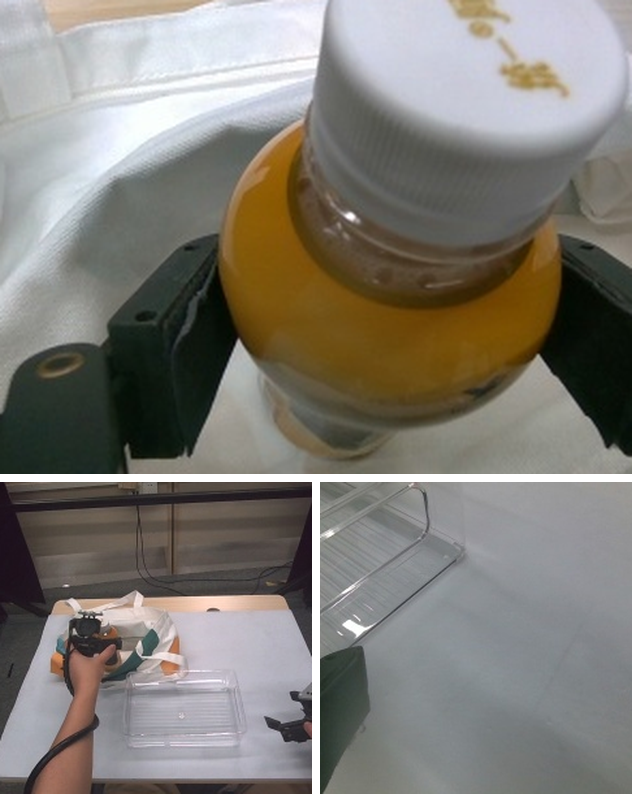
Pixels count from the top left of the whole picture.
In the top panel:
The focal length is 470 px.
* **the spot at (x=185, y=415) camera distance:** 3 inches
* **the spot at (x=459, y=462) camera distance:** 6 inches
* **the spot at (x=11, y=363) camera distance:** 5 inches
* **the spot at (x=183, y=48) camera distance:** 8 inches
* **the spot at (x=9, y=35) camera distance:** 6 inches
